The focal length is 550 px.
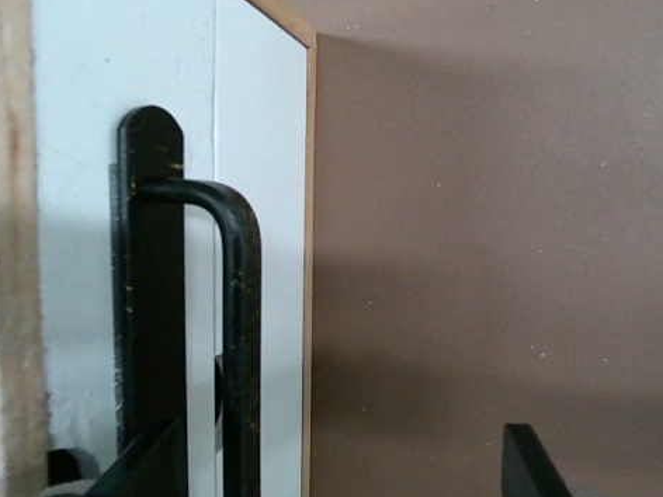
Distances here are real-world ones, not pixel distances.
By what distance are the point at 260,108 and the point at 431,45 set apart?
10.8 cm

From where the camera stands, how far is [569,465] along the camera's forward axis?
11.30 inches

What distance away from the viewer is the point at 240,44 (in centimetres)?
22.3

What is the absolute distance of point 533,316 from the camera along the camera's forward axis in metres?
0.286

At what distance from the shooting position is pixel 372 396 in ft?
1.047

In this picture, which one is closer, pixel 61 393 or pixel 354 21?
pixel 61 393

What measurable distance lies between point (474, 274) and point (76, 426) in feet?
0.688

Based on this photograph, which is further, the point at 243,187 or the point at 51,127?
the point at 243,187

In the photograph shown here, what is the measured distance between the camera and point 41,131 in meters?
0.130

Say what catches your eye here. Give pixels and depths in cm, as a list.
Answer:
- handle (245, 327): 15.4 cm

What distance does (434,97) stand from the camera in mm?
292

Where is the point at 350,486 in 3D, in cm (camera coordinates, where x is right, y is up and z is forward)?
(1.2, -14.4, 32.9)

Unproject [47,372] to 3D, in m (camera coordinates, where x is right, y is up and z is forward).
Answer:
(-0.067, -0.030, 0.135)

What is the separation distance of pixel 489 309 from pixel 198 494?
17.5 centimetres

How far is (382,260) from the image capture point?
1.016 ft

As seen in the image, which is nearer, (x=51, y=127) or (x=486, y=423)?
(x=51, y=127)

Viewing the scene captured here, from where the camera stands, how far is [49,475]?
13.7 centimetres

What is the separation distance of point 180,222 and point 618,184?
216mm
